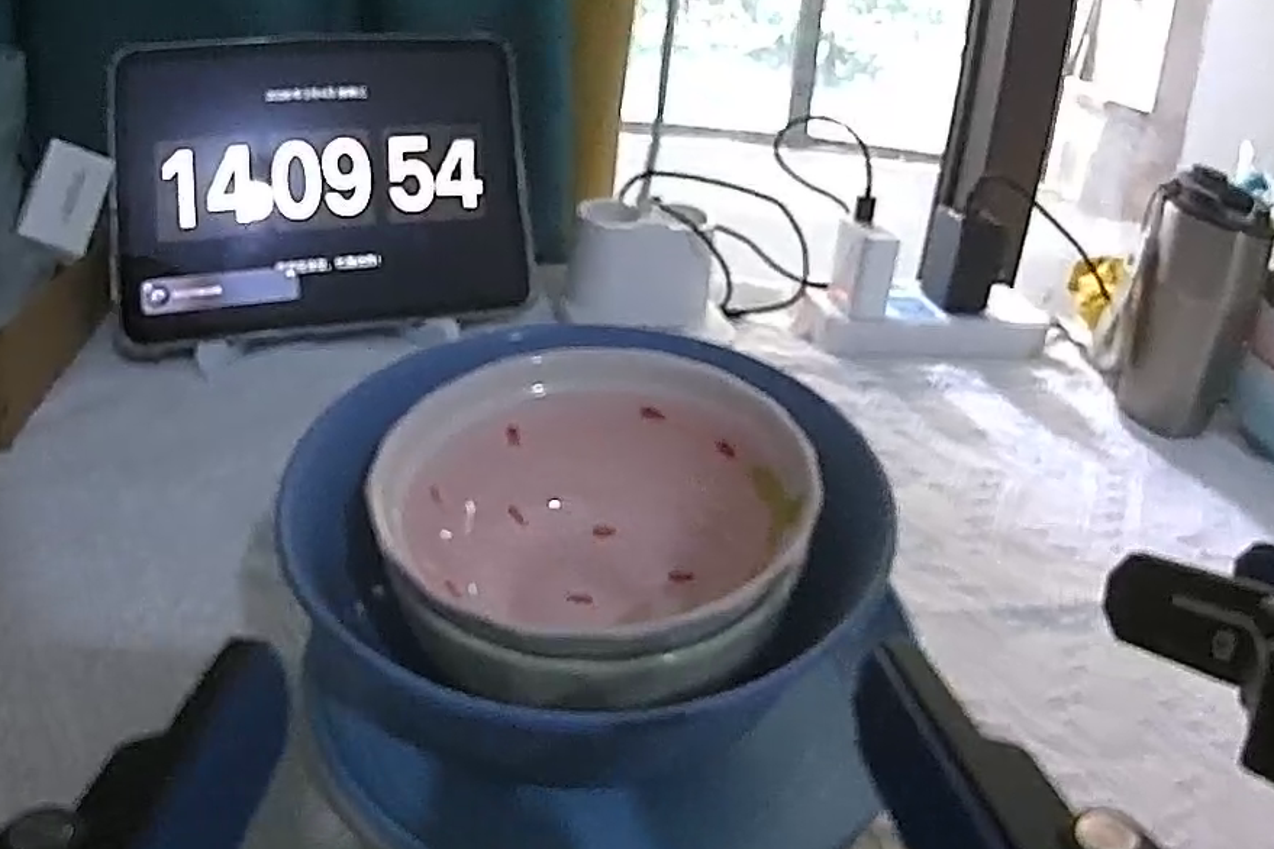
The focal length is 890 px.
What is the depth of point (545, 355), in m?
0.29
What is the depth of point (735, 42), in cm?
195.0
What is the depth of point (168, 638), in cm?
30.0
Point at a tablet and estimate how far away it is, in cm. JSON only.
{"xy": [299, 184], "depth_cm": 48.2}
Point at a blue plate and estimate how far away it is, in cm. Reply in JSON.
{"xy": [758, 813], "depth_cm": 24.2}
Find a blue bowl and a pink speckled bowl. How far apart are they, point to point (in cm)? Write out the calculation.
Blue bowl: at (371, 668), depth ≈ 18.6 cm
Pink speckled bowl: at (581, 499), depth ≈ 28.8 cm
Difference in the image plane ≈ 5.6 cm
Depth difference = 28.8 − 18.6 = 10.2 cm
Distance = √(difference in the image plane² + depth difference²) = √(5.6² + 10.2²) = 11.6 cm
